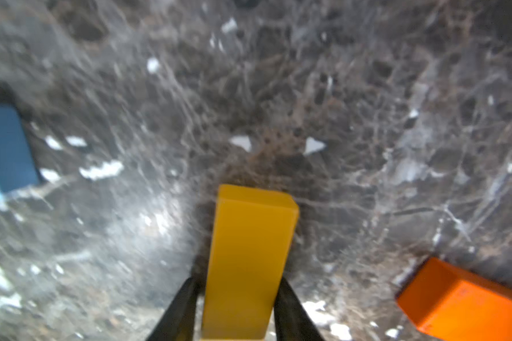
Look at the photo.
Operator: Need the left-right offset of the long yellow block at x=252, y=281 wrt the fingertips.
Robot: Right: 7 mm
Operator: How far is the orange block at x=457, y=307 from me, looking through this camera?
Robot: 82 mm
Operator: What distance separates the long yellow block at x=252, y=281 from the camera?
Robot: 75 mm
